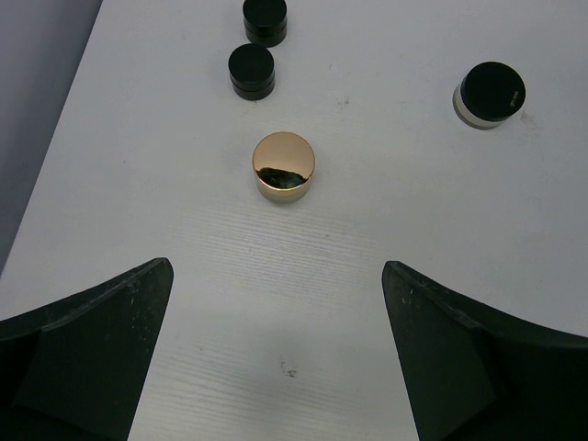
Operator: What's the camera's distance to the table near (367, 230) in cm? Format: JSON
Robot: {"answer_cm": 34.6}
Operator: Hey, how wide's the compact in cm? Format: JSON
Robot: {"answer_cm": 5.4}
Operator: How far are the table and the compact near (283, 166) from each other in cm? Format: JSON
Robot: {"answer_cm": 10.4}
